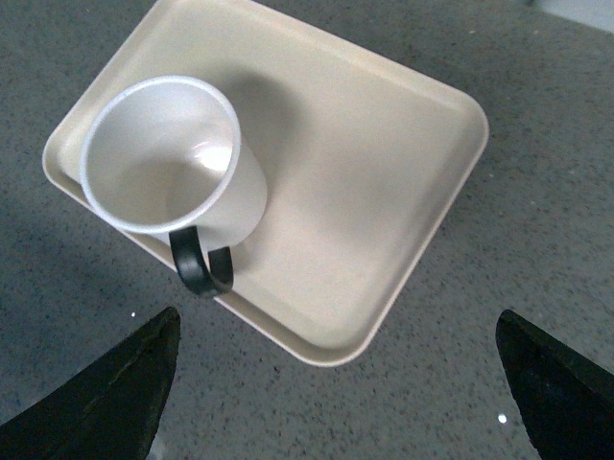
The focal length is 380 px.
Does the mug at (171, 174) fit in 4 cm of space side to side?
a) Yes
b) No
b) No

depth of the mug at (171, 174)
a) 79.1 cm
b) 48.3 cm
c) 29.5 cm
c) 29.5 cm

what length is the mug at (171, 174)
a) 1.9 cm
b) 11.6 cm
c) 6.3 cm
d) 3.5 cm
b) 11.6 cm

